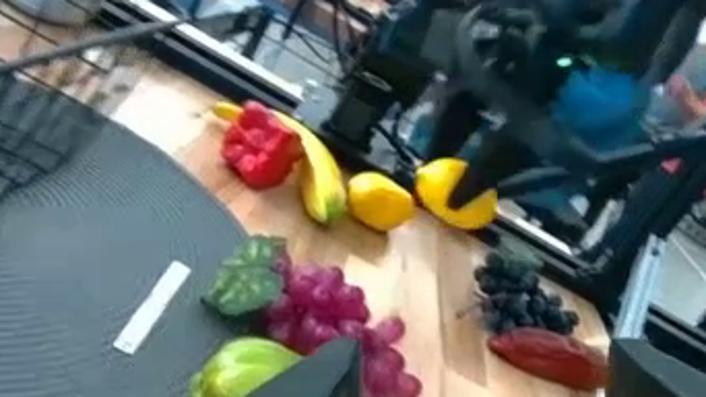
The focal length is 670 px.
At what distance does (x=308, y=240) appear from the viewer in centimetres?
55.5

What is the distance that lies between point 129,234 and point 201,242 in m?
0.05

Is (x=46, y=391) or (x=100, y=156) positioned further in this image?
(x=100, y=156)

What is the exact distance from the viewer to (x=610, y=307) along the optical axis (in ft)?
2.55

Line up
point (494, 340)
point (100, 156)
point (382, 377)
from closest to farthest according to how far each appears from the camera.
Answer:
point (382, 377), point (100, 156), point (494, 340)

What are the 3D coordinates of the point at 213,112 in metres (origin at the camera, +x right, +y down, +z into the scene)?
(-0.133, -0.082, 0.685)

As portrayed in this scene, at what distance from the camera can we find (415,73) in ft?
2.41

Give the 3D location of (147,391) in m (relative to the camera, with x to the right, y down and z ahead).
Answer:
(-0.097, 0.093, 0.327)

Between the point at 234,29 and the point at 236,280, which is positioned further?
the point at 234,29

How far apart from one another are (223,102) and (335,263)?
0.888 feet

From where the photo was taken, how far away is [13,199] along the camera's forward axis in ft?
1.33

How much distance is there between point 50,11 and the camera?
0.66 metres

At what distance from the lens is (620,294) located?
2.541ft

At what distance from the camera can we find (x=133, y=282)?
15.56 inches

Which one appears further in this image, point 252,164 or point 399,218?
point 399,218

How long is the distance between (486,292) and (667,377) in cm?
51.2

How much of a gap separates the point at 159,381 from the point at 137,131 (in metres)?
0.29

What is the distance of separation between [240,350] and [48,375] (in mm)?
85

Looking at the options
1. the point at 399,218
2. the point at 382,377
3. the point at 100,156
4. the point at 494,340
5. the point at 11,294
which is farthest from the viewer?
the point at 399,218

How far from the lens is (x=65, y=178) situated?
1.485 ft

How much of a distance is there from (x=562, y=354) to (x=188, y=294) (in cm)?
32.2

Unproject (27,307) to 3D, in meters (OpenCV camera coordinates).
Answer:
(-0.155, 0.053, 0.339)

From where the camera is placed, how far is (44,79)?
561 millimetres
